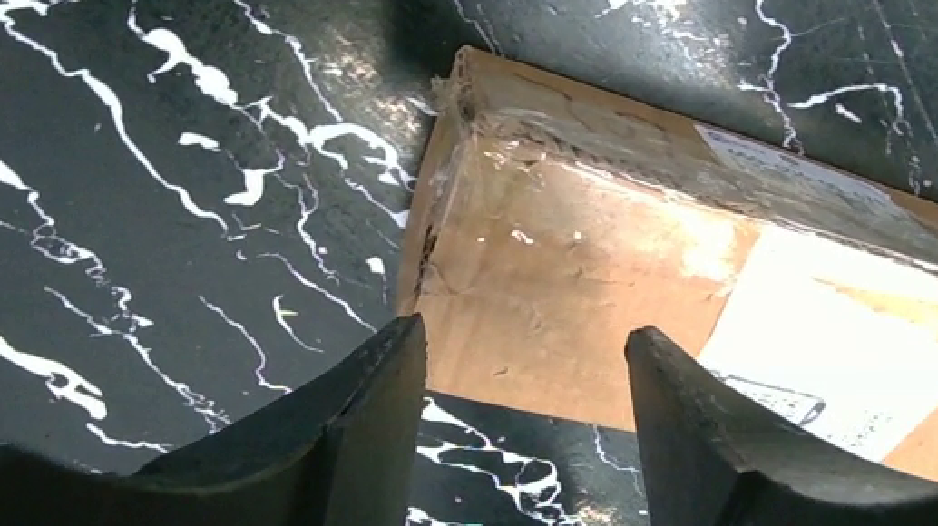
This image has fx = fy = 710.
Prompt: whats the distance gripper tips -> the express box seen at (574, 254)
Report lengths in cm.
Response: 2.3 centimeters

